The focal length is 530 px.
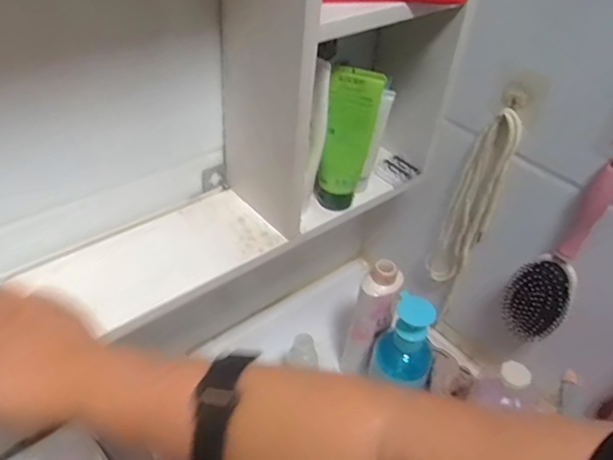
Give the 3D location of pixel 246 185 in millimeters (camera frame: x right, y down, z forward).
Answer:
(-62, -46, 553)

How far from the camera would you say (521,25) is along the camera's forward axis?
2.157ft

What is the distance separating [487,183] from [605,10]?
20.6 centimetres

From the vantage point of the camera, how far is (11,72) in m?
0.627

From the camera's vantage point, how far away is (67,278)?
498mm

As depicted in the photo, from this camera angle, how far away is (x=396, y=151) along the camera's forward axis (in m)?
0.664

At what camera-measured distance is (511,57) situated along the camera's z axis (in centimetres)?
72.4

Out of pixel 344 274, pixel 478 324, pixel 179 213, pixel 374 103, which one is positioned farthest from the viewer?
pixel 344 274

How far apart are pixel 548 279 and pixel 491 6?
35.8 centimetres

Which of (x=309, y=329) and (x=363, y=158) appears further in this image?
(x=309, y=329)

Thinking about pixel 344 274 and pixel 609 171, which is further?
pixel 344 274

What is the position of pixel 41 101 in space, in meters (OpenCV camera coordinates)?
(-0.316, -0.153, 0.636)

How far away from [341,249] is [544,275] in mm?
336

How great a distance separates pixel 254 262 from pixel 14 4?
407 mm

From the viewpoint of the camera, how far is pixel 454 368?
0.725m

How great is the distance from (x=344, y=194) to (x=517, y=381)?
0.272 metres

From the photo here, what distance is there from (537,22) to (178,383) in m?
0.571

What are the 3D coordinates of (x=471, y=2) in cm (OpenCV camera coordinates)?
(15.3, -21.2, 49.5)

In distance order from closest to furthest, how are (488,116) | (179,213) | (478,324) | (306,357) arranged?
(179,213)
(488,116)
(306,357)
(478,324)

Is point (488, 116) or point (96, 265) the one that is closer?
point (96, 265)

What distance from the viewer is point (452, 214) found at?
2.236 ft

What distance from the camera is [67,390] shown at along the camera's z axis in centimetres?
34.9

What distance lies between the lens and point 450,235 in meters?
0.700
